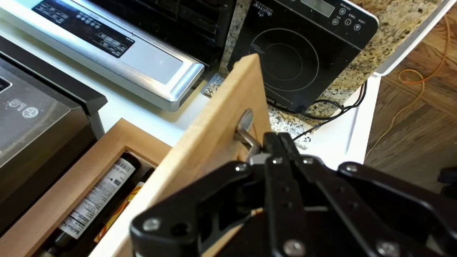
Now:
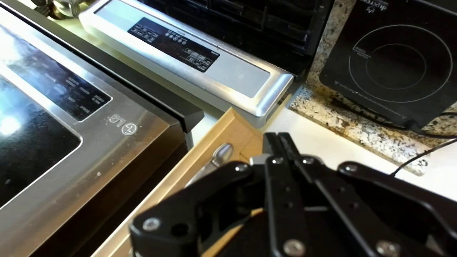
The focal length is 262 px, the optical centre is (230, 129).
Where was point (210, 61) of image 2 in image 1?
[124, 47]
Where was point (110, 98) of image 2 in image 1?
[9, 84]
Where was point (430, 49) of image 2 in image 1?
[303, 49]
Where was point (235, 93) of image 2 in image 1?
[149, 79]
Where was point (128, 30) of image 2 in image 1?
[33, 8]
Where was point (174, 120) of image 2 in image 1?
[76, 104]
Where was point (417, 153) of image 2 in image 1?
[303, 132]
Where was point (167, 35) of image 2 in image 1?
[78, 17]
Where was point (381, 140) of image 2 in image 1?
[278, 121]
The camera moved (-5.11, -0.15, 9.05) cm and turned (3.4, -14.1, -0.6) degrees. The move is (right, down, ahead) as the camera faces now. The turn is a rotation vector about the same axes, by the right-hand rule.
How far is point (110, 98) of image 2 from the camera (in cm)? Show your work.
In image 1: (9, 84)
Lens distortion: small
Without the rotation = (9, 84) rotated by (-3.4, 14.1, 0.6) degrees = (103, 104)
Disparity in x = 103 - 110 = -7 px, too small to triangulate
Depth ≈ 32.7 cm
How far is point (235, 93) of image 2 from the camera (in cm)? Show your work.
In image 1: (149, 79)
Lens distortion: small
Without the rotation = (149, 79) rotated by (-3.4, 14.1, 0.6) degrees = (217, 96)
Disparity in x = 217 - 235 = -18 px
Pixels from centre = 217 - 230 = -13 px
Depth = (focal length * move right - pixels from centre * move ahead) / disparity = (262 * (-5.11) - (-13) * 9.05) / (-18) = (-1338.82 - (-117.65)) / (-18) = -1221.17 / (-18) = 67.8 cm
